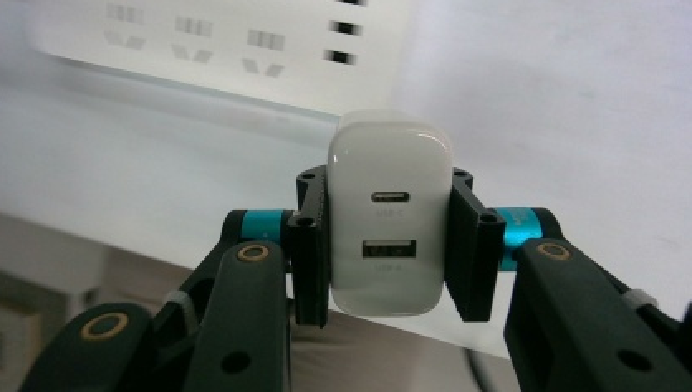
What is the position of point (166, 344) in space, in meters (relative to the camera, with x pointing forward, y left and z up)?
(0.064, 0.032, -0.027)

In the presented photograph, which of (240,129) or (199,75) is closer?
(199,75)

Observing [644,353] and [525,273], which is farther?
[525,273]

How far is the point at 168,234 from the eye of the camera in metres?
0.258

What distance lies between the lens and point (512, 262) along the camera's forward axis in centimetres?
8.8

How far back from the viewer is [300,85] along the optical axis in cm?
18.7

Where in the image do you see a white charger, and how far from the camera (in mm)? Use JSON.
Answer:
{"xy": [391, 215], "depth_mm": 99}

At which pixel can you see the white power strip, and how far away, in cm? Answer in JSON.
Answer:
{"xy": [219, 38], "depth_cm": 18.9}

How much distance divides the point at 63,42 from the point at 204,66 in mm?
88

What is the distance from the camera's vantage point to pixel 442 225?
100 millimetres

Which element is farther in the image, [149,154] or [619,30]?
[149,154]

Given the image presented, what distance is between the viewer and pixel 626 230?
201mm

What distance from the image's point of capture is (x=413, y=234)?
100 millimetres

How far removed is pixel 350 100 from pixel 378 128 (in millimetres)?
97

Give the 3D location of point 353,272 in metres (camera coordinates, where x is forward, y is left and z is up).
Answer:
(0.104, -0.002, -0.022)

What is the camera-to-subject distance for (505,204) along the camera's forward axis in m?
0.210

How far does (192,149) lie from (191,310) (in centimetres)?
19.0

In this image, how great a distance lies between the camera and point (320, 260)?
85 mm

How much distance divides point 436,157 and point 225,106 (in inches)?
6.82
